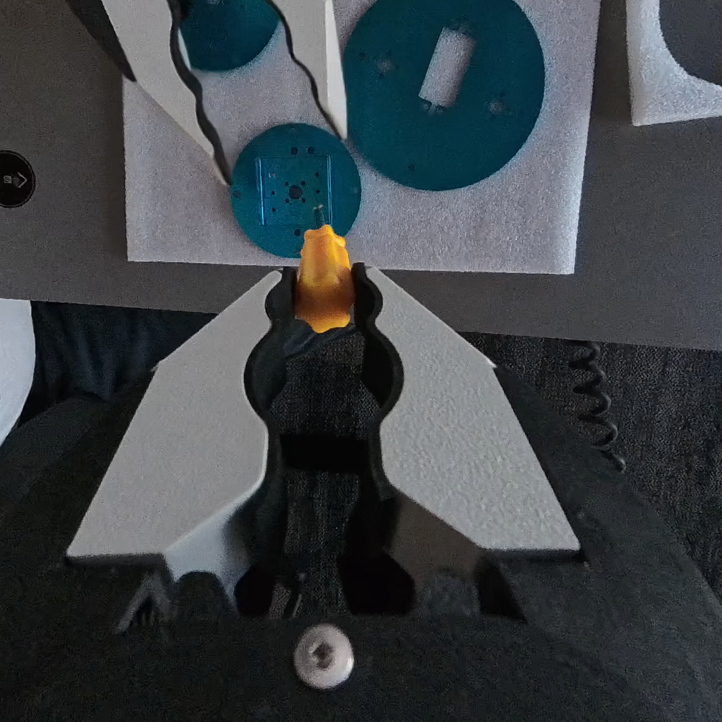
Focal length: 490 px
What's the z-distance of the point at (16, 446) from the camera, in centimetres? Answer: 43.3cm, roughly.
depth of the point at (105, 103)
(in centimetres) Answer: 27.6cm.
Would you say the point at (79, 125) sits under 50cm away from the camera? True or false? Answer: True
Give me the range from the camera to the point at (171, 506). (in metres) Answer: The depth is 0.070m.
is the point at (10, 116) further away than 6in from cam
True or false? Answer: True
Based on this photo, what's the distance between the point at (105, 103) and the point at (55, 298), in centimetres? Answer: Best guess: 12.8cm.
